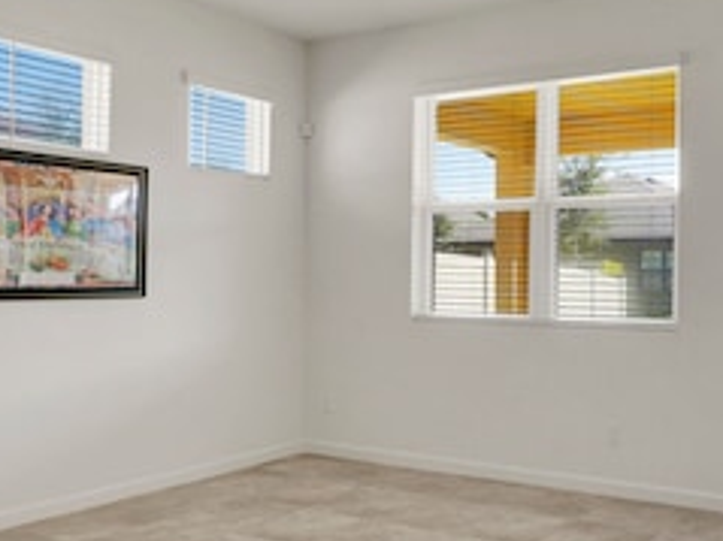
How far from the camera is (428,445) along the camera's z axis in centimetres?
536

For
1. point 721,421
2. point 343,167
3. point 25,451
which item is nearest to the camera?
point 721,421

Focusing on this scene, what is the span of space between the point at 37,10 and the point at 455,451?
10.7 feet

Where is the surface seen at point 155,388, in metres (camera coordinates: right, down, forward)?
(-1.07, 0.67, 5.29)

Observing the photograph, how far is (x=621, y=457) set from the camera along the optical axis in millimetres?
4428

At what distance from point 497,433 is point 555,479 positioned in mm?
466

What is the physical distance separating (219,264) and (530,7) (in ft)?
8.14

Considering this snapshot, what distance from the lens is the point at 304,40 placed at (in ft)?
19.9

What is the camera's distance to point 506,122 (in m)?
5.09

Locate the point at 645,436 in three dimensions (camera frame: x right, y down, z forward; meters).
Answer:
(1.55, 0.92, 4.33)

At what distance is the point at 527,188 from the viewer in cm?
498

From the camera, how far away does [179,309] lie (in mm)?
5409

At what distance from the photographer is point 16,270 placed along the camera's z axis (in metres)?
4.75

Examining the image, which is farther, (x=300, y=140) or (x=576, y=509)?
(x=300, y=140)

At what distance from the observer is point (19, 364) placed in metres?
4.77

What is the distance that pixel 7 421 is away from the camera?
472 centimetres

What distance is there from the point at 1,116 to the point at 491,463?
313cm

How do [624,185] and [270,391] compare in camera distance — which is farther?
[270,391]

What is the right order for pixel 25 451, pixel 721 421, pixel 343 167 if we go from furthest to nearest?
1. pixel 343 167
2. pixel 25 451
3. pixel 721 421

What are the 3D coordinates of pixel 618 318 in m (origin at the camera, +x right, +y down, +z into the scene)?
(1.45, 0.28, 4.50)

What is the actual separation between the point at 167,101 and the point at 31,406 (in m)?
1.81

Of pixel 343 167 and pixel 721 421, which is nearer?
pixel 721 421

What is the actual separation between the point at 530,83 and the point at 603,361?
1692 millimetres
